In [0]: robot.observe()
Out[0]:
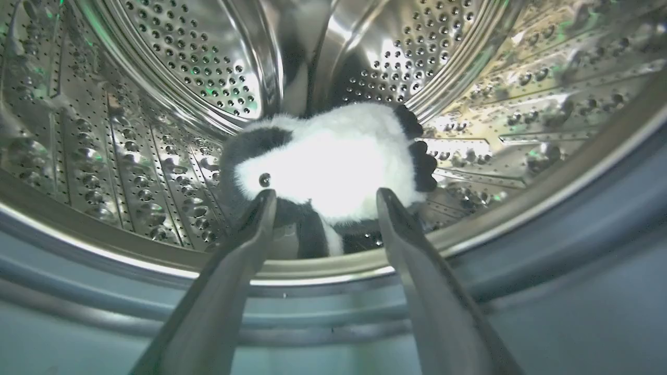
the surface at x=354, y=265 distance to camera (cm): 15.2
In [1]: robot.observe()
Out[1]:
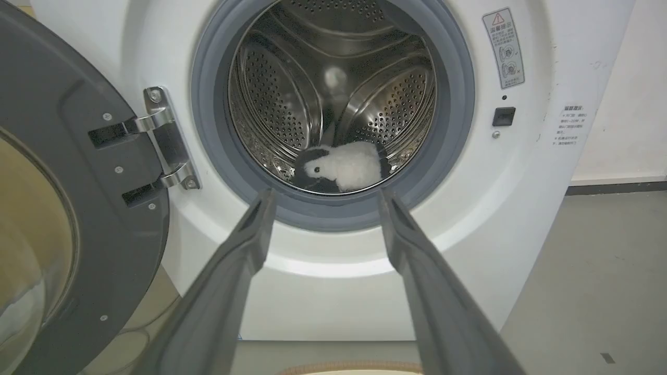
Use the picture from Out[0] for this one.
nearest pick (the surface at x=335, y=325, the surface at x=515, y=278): surface at x=515, y=278
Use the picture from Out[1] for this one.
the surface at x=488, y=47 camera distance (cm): 26.2
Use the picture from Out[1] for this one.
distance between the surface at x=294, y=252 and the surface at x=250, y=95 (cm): 27.5
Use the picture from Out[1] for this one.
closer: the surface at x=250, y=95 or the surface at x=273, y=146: surface at x=250, y=95
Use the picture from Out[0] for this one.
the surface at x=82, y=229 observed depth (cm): 13.7
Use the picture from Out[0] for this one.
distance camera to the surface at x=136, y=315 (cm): 12.7
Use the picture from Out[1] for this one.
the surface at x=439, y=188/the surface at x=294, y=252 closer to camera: surface at x=439, y=188
